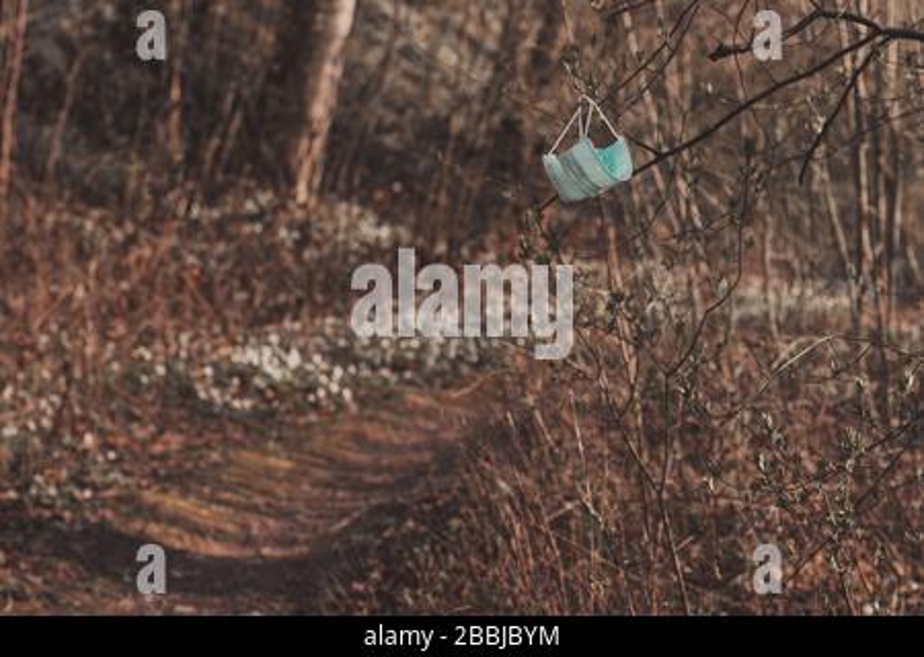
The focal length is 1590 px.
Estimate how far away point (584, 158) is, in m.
4.721
